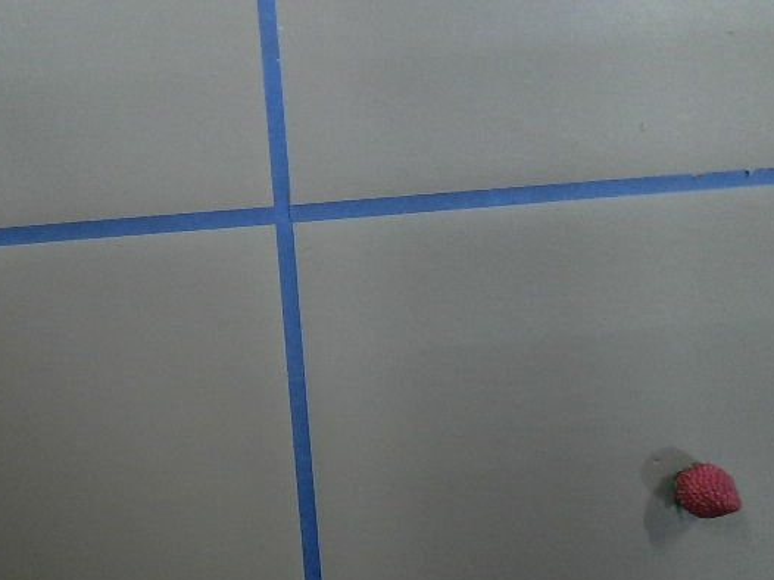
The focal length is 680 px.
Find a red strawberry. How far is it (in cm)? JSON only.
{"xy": [705, 492], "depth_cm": 37.6}
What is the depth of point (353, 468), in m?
0.398
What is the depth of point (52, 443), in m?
0.395
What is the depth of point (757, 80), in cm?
38.5
